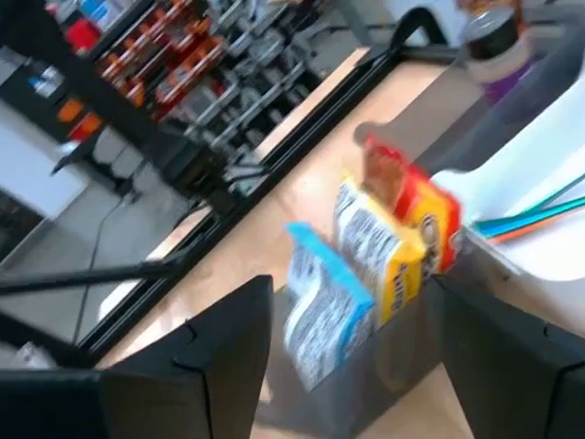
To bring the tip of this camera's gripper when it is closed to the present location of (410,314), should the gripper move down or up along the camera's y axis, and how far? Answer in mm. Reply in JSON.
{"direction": "down", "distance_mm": 41}

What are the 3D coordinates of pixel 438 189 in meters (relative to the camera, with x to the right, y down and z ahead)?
(0.087, -0.018, 0.231)

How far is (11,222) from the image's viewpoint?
4.84 m

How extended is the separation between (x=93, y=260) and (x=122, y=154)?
1621 mm

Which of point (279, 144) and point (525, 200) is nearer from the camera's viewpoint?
point (525, 200)

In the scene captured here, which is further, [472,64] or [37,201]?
[37,201]

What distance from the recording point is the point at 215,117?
2177mm

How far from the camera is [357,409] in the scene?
0.900ft

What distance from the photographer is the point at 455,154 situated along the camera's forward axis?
0.997 ft

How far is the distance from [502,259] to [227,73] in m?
2.10

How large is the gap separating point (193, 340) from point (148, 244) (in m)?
3.37

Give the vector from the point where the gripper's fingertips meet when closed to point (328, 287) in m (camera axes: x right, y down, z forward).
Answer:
(0.010, 0.029, 0.169)

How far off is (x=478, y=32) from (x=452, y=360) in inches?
12.35

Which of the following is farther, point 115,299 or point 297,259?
point 115,299

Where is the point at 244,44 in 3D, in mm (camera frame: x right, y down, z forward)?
(-247, -905, 2049)

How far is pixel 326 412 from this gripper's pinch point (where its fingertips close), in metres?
0.19

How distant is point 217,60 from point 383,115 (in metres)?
1.74

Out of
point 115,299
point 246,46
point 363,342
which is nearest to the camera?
point 363,342

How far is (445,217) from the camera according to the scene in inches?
8.91

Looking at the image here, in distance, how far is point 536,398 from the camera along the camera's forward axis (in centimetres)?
6.0

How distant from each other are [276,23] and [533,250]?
6.907 ft

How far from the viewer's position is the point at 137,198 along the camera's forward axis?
14.004 ft

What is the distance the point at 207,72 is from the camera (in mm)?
2103

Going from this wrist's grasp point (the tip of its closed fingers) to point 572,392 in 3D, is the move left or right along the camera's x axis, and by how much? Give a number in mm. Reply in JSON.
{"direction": "right", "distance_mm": 24}

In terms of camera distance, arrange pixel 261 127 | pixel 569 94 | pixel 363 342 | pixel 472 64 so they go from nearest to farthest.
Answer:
pixel 363 342, pixel 569 94, pixel 472 64, pixel 261 127

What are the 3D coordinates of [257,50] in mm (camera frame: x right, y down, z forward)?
(-182, -893, 2092)

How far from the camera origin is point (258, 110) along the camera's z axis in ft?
7.18
